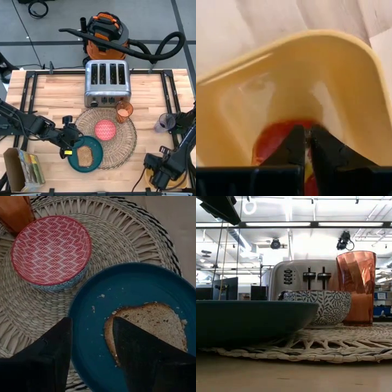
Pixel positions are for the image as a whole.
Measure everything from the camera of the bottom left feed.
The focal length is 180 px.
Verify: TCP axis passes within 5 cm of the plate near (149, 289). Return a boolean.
False
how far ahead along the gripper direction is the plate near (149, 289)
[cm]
Around 16.5 cm
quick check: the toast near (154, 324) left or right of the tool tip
Right
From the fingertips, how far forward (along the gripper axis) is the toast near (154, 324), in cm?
Around 12.8 cm
